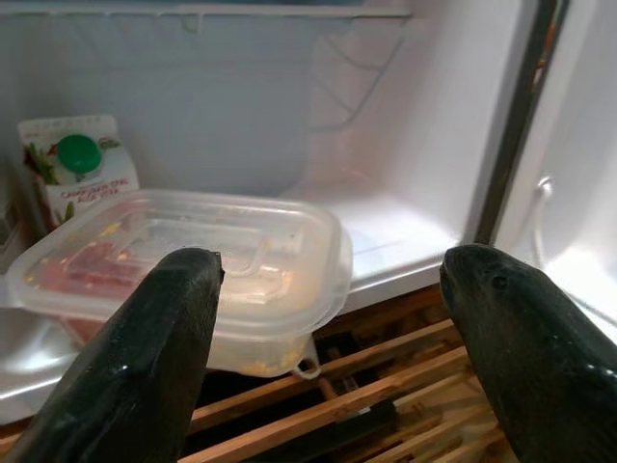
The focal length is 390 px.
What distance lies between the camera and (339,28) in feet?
1.32

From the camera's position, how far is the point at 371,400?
26.9 centimetres

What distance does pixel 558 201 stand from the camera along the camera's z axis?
240 mm

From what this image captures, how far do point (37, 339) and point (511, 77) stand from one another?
1.212ft

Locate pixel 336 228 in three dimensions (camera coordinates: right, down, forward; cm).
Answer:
(2.1, 0.0, 28.7)

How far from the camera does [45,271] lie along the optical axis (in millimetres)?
236

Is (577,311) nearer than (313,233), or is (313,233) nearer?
(577,311)

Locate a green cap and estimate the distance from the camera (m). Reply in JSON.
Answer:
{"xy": [78, 164], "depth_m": 0.300}

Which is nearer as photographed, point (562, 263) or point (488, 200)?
point (562, 263)

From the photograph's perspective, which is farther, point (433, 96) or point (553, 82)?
point (433, 96)

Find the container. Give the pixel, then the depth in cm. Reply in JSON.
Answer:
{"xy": [260, 280], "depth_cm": 25.7}

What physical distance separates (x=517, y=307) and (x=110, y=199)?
27.5 cm

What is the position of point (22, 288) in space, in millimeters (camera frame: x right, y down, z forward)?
(-163, 34, 221)

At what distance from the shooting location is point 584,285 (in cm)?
24.2

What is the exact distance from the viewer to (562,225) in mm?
249

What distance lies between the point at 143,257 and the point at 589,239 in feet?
0.98

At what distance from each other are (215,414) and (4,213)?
20.6cm

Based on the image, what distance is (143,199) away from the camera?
0.940ft

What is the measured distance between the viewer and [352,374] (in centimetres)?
29.7
